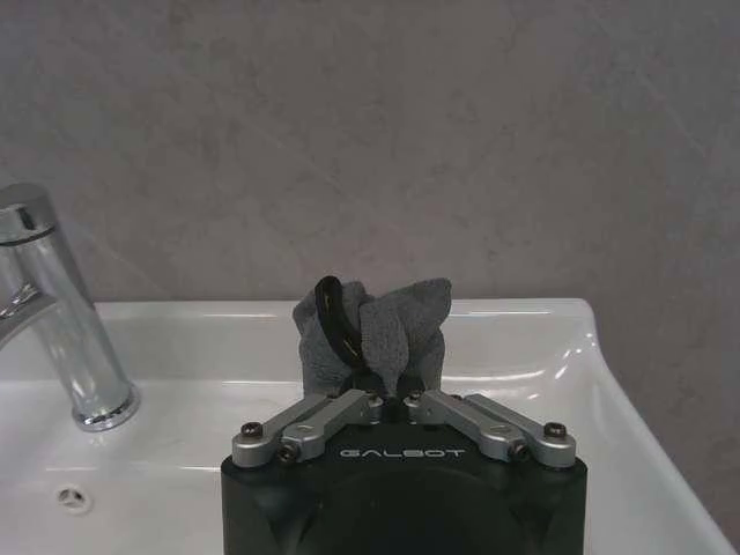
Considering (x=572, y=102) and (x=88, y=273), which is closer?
(x=572, y=102)

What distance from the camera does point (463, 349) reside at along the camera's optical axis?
37.5 centimetres

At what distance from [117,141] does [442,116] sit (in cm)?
24.1

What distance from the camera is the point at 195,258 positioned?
38.1 centimetres

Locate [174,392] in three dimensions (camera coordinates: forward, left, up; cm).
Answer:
(39.3, 16.7, -9.7)

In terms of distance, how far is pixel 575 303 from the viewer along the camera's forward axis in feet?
1.230

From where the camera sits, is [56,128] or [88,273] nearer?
[56,128]

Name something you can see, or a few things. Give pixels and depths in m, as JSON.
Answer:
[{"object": "towel", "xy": [372, 330], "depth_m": 0.200}]

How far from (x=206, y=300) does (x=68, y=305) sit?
11.3 cm

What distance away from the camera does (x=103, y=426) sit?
0.357 metres

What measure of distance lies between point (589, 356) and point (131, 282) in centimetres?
38.7

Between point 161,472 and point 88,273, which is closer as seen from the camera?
point 161,472

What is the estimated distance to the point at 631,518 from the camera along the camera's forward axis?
0.266 m

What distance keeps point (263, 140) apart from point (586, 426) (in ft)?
1.039

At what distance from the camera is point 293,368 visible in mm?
394

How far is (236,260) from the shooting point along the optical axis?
38.1 centimetres

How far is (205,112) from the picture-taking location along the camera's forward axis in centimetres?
32.2

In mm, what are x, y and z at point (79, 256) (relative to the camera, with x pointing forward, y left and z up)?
(381, 243, 22)
